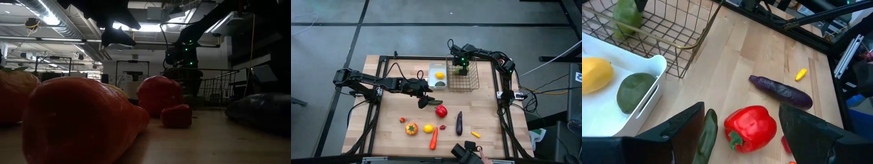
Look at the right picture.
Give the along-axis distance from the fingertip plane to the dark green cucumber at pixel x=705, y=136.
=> 9.7 centimeters
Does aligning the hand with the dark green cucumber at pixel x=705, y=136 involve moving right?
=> nope
